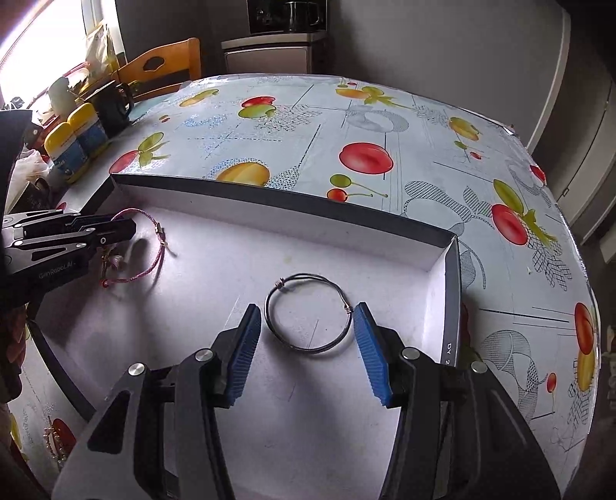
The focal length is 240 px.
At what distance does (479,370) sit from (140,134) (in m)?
0.485

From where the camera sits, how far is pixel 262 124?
0.875 ft

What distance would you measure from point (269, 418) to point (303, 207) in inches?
4.75

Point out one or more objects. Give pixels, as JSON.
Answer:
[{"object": "thin dark wire bangle", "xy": [308, 314]}]

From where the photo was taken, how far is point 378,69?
895mm

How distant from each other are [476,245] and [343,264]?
118 mm

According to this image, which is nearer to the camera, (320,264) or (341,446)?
(341,446)

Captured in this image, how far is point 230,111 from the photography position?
300 mm

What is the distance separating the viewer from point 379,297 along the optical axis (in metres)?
0.137

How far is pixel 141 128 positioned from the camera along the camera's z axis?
31.6 cm

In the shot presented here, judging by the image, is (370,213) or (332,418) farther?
(370,213)

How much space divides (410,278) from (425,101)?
0.389 meters

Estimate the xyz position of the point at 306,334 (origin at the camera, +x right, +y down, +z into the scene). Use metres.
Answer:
(0.001, 0.045, 0.126)

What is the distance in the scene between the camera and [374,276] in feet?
0.474

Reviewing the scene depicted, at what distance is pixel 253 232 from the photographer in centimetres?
16.4

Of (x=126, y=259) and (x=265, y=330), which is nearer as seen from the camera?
(x=265, y=330)

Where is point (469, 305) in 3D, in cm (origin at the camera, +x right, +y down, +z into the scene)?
(11.4, 3.7, 13.2)

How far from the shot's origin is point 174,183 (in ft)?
0.506
